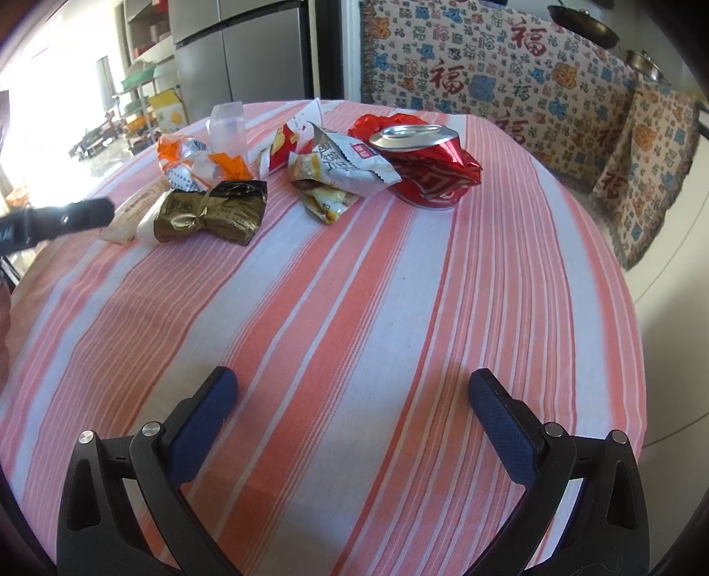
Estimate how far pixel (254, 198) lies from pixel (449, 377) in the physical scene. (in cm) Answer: about 15.1 centimetres
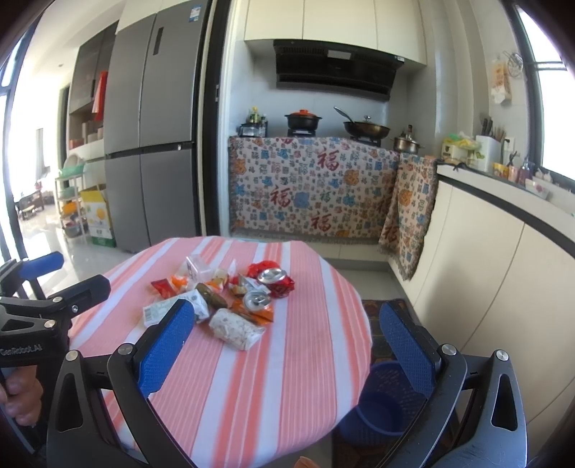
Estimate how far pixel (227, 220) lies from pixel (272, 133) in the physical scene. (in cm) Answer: about 82.0 centimetres
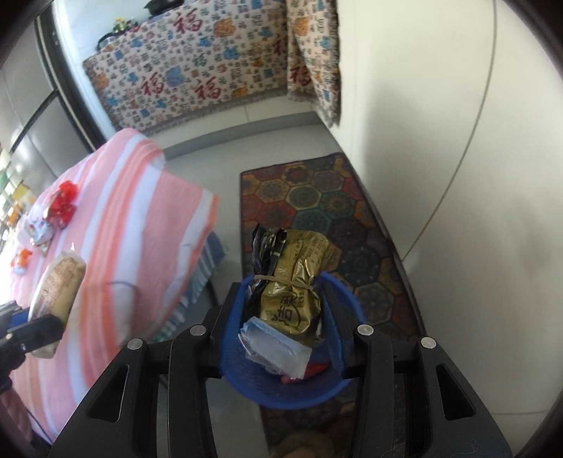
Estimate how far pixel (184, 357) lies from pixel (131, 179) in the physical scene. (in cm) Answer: about 27.6 centimetres
